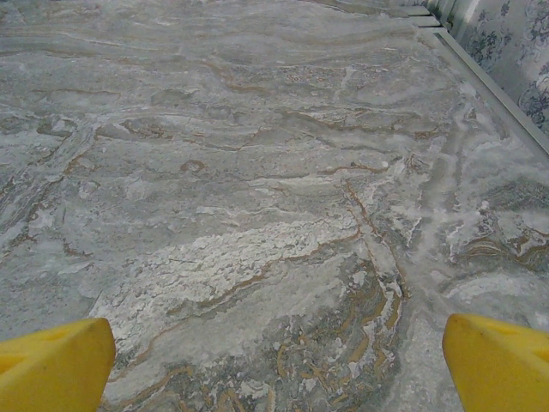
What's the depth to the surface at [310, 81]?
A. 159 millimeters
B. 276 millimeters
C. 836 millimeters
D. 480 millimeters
B.
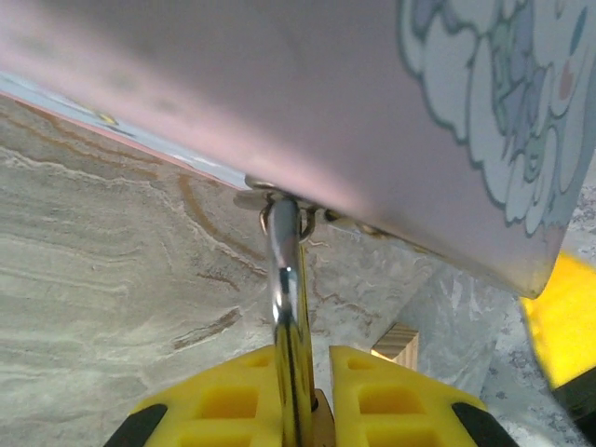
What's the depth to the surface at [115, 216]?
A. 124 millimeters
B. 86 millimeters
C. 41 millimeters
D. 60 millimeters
B.
